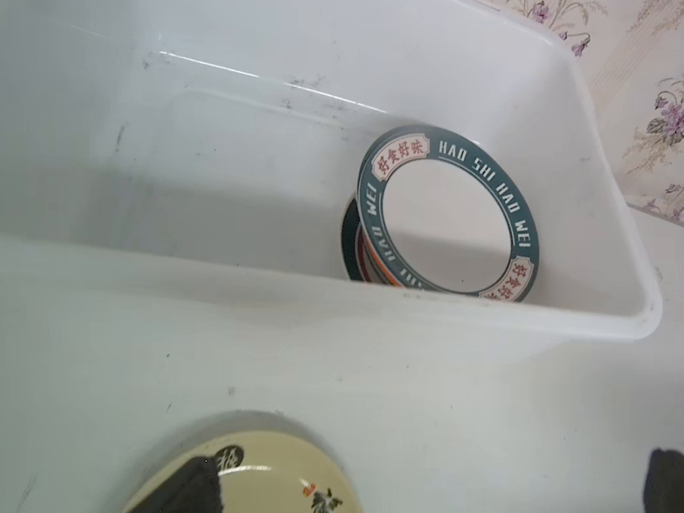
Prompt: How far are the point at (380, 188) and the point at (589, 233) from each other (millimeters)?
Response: about 181 millimeters

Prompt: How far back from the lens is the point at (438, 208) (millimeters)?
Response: about 402 millimeters

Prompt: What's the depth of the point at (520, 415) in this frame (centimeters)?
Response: about 37.0 centimeters

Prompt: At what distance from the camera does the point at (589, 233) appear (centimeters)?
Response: about 32.9 centimeters

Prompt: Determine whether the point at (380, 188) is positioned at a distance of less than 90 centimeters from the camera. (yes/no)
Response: yes

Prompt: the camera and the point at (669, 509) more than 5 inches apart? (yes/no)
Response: no

